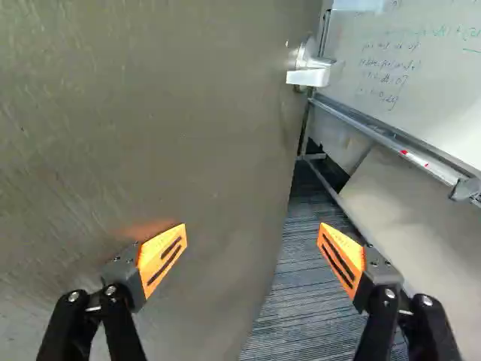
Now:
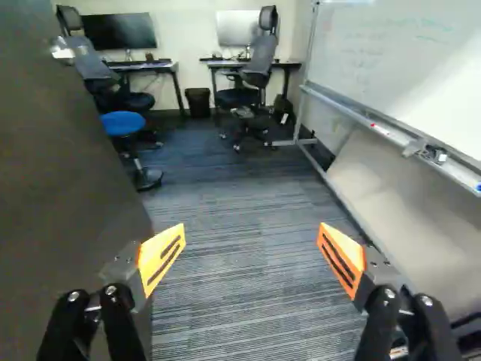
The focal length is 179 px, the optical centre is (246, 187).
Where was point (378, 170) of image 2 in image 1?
[404, 199]
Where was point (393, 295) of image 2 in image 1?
on the gripper
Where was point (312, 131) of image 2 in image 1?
[320, 145]
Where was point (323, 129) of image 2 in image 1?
[333, 144]
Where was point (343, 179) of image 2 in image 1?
[359, 204]
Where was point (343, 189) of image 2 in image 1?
[359, 215]
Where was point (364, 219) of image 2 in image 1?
[387, 255]
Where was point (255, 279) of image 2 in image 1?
[262, 337]
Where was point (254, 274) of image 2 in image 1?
[260, 330]
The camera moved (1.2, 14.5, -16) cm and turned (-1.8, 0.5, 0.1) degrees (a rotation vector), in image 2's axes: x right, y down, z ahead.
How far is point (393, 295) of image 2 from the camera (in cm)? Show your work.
Match in image 1: it moves with the camera, so can't triangulate
Depth ≈ 10.1 cm
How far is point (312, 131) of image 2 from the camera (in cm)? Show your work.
Match in image 1: (320, 145)
Lens distortion: small
Corrected for the turn = (320, 145) rotated by (1.8, -0.5, -0.1) degrees = (319, 139)
Parallax in y = 139 - 131 = 8 px, too small to triangulate
Depth ≈ 220.4 cm
